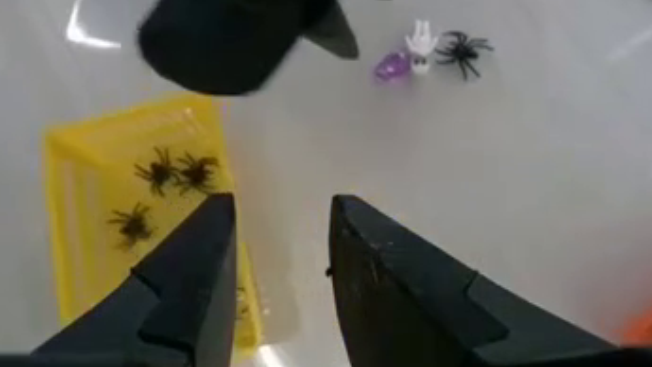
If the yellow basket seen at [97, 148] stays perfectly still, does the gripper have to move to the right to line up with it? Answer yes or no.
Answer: no
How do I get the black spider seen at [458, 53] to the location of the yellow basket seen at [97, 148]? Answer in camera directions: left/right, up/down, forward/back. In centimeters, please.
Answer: 23.0 centimetres left, then 6.0 centimetres down, then 1.4 centimetres forward
